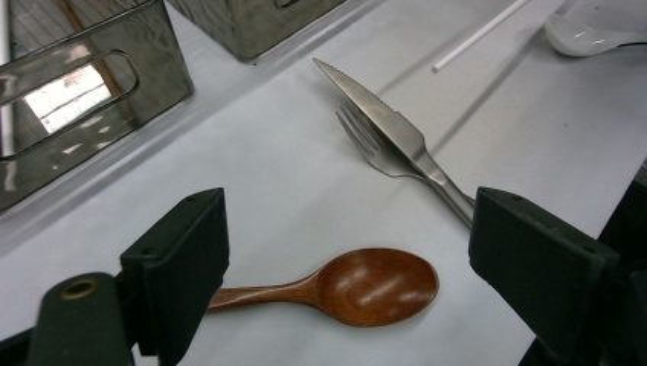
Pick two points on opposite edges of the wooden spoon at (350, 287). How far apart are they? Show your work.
True size ≈ 10.4 cm
Edge pixels: (246, 287), (438, 287)
Apparent size = 438 - 246 = 192 px
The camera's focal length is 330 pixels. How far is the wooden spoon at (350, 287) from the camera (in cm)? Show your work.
Depth = focal length · true size / apparent size = 330 · 10.4 / 192 = 17.9 cm
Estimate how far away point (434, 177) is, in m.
0.21
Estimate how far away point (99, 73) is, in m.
0.24
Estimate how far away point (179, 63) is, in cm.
21.5
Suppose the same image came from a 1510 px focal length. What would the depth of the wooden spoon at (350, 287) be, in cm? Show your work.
Depth = focal length · true size / apparent size = 1510 · 10.4 / 192 = 81.8 cm
